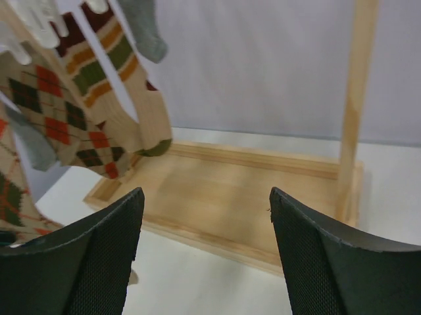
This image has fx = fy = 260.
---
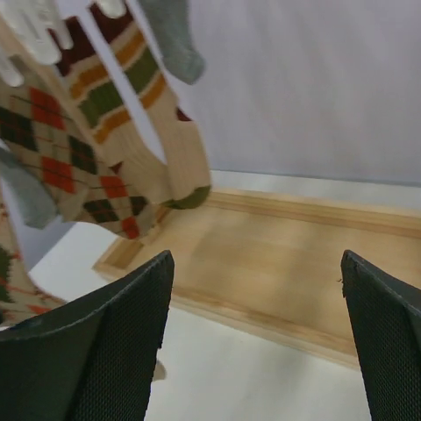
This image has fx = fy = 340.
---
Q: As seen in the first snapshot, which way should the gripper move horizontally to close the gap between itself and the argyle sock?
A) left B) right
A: A) left
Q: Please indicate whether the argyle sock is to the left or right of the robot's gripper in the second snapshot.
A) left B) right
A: A) left
